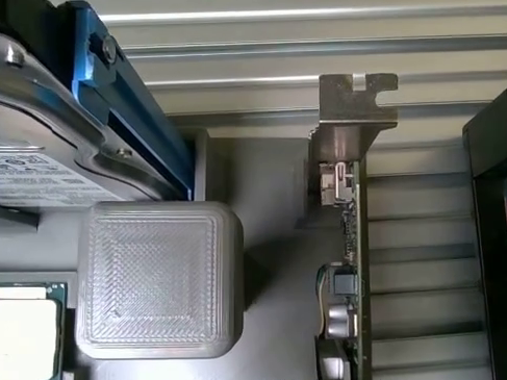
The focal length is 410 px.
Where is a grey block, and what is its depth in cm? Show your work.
Location: (159, 279)
Edge pixels: (159, 202), (159, 358)
Apparent span = 358 - 202 = 156 px
Physical span ~ 2.7 cm
Distance = focal length * physical span / apparent span = 410 * 2.7 / 156 = 7.1 cm
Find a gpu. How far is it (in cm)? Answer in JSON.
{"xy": [357, 289], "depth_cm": 13.1}
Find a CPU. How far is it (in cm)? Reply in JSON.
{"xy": [11, 343], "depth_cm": 18.9}
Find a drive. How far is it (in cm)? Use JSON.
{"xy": [22, 155], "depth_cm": 11.6}
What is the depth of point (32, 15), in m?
0.075
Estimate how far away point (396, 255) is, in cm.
22.2
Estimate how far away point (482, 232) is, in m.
0.208
